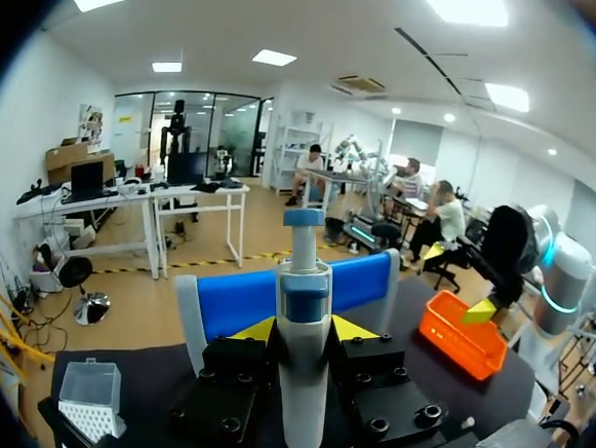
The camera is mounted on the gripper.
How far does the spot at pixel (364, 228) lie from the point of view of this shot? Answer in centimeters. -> Approximately 273.0 cm
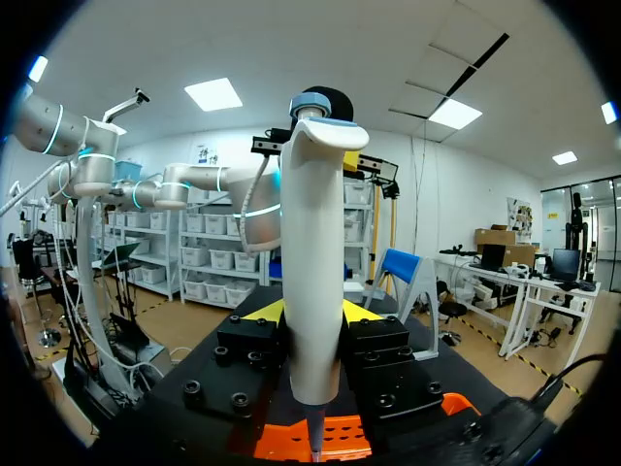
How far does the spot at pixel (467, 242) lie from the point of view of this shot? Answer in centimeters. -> Approximately 275.2 cm
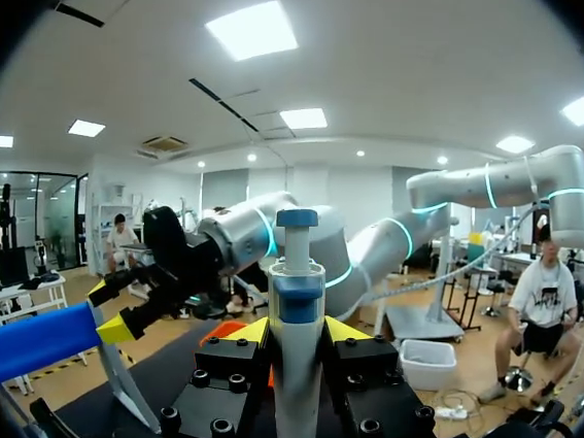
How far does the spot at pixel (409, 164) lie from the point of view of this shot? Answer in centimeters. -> Approximately 457.5 cm
